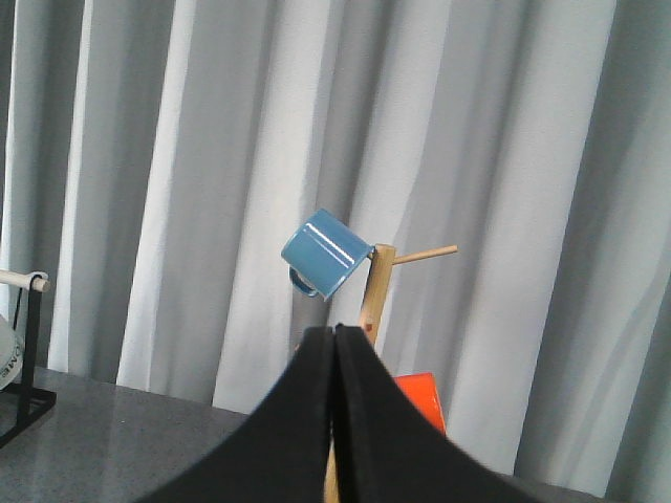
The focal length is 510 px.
camera depth of the spot at pixel (x=215, y=414) = 0.689 metres
the spot at pixel (x=323, y=42) depth estimate = 0.598 metres
the spot at pixel (x=643, y=399) depth from viewpoint = 0.662 metres
range the spot at pixel (x=643, y=399) to the spot at pixel (x=601, y=431) = 0.070 metres
range the spot at pixel (x=107, y=233) to the spot at pixel (x=323, y=42) = 0.380 metres
the spot at pixel (x=572, y=154) to the spot at pixel (x=215, y=414) dist = 0.549 metres
